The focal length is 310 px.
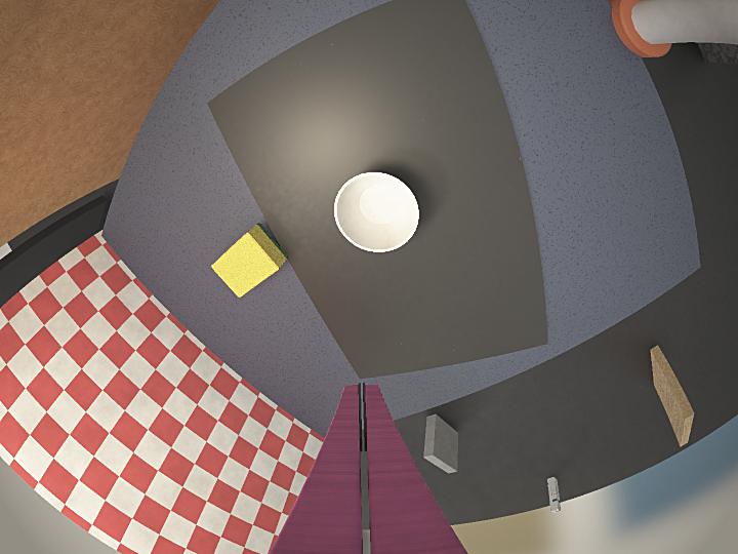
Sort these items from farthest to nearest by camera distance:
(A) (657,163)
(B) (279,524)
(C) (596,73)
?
(B) (279,524) > (A) (657,163) > (C) (596,73)

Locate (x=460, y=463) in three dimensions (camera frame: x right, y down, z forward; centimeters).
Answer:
(80.8, 163.8, 235.5)

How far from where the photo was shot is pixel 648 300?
1.283ft

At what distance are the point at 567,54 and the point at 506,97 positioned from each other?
0.10m

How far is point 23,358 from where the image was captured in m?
0.30

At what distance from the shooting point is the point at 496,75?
289 mm

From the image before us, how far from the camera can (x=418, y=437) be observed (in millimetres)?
2189

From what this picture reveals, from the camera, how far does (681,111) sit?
730mm

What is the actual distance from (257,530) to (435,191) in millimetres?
736

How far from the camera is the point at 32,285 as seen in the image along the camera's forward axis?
1.190ft

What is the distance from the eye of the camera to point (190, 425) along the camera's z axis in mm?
528

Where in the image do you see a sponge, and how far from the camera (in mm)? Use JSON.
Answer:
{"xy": [250, 261], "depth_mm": 443}

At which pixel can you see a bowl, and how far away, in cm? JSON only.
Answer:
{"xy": [376, 211], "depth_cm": 40.5}

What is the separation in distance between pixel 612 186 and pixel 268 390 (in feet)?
2.59

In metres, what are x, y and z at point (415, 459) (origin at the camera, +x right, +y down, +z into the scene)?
(0.407, 1.587, 2.409)

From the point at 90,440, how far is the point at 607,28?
3.249 ft

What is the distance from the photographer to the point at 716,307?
1.12 meters

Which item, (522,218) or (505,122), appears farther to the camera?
(522,218)

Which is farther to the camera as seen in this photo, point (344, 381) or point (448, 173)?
point (344, 381)
